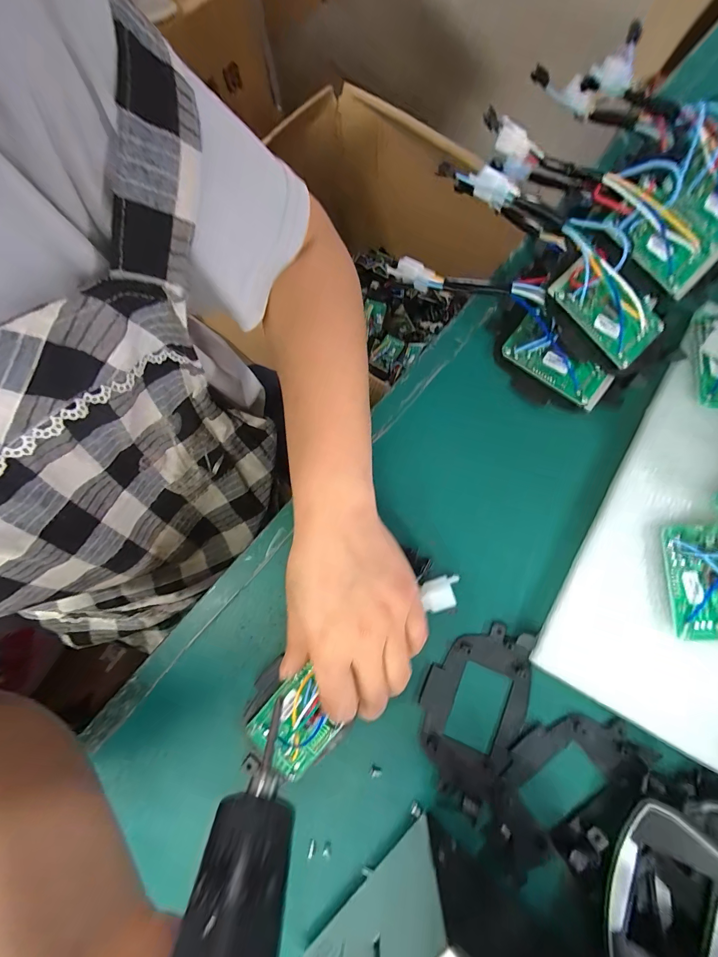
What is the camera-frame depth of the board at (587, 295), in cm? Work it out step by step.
Edge pixels: (447, 162), (632, 365)
Actual size across the line of sight ~ 21.3 cm
Apparent size = sqrt((632 - 447)**2 + (365 - 162)**2) = 275 px
Focal length ~ 340 px
Depth = focal length * actual size / apparent size = 340 * 21.3 / 275 = 26.3 cm
